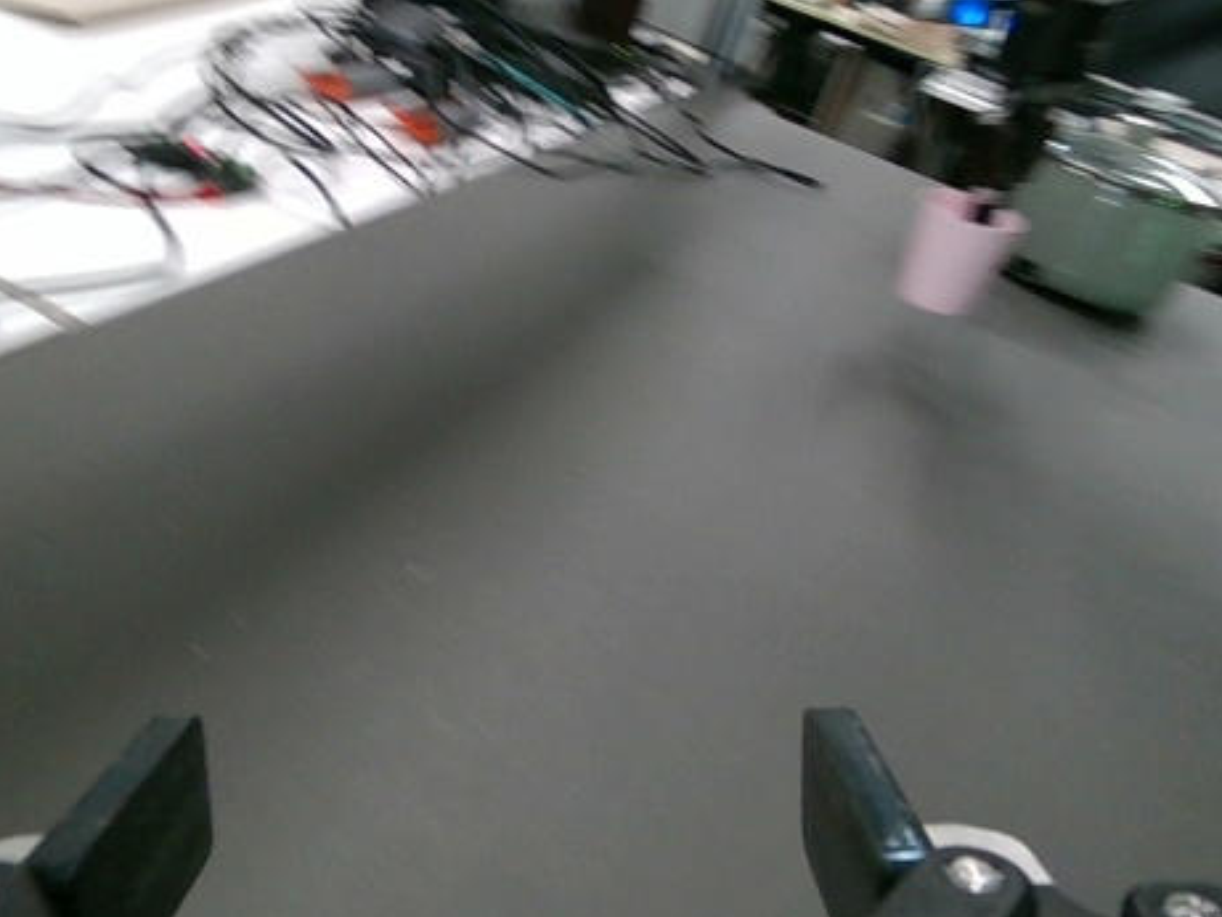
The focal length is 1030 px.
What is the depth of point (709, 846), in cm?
39.1
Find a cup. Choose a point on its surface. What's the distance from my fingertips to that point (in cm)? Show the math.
Where the fingertips would meet: pixel (508, 778), depth ~ 16.4 cm
Cup: pixel (952, 250), depth ~ 93.4 cm
Ahead = object depth - fingertip depth = 93.4 - 16.4 = 77.0 cm
Right of the fingertips ~ 35.6 cm
Down from the fingertips ~ -19.0 cm
Distance = sqrt(ahead**2 + right**2 + down**2) = sqrt(77.0**2 + 35.6**2 + (-19.0)**2) = 86.9 cm
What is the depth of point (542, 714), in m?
0.42
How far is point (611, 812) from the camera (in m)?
0.39
